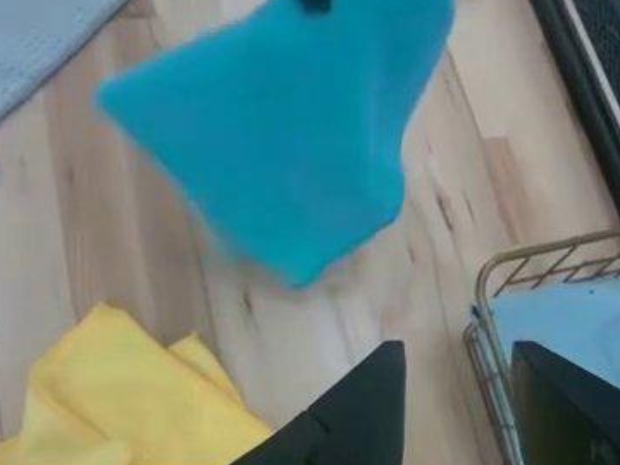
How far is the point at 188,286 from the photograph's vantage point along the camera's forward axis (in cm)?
37.8

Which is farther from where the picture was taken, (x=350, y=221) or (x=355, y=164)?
(x=350, y=221)

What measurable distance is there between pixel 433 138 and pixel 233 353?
0.22 metres

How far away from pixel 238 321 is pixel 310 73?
18.1 cm

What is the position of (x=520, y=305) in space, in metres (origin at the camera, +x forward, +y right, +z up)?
(0.297, 0.118, -0.041)

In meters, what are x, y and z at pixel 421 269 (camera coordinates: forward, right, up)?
(0.392, 0.080, -0.026)

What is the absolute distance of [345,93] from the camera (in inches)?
10.17

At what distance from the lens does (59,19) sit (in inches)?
17.36

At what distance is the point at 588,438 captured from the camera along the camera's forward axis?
0.06 meters

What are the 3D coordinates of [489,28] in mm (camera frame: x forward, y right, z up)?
(478, 158, 179)

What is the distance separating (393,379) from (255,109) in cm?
20.0

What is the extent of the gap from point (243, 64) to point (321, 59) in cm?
3.3

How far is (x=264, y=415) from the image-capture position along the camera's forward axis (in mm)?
350

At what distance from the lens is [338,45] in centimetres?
24.1

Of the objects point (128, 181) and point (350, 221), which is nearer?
point (350, 221)

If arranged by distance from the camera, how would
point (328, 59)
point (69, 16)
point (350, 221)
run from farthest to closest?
1. point (69, 16)
2. point (350, 221)
3. point (328, 59)

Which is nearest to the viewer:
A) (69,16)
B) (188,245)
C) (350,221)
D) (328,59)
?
(328,59)

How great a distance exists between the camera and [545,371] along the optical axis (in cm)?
8.3

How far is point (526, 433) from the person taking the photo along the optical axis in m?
0.09

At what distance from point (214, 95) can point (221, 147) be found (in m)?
0.03

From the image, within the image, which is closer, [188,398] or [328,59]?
[328,59]

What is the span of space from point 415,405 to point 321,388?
0.06 m

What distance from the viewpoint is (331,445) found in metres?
0.06
